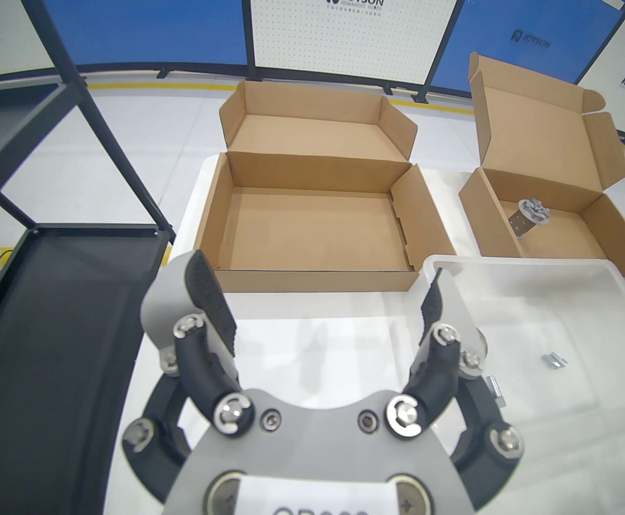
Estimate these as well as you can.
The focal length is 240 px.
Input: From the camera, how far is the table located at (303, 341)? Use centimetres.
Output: I'd estimate 29.1 cm.
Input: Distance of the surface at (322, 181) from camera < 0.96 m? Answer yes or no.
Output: Yes
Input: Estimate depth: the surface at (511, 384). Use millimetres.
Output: The camera is 288 mm from the surface at (511, 384).
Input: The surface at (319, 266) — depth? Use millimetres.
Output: Maybe 351 mm.
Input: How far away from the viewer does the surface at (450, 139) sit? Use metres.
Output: Estimated at 1.679 m.
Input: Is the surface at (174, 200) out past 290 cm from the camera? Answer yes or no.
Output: No
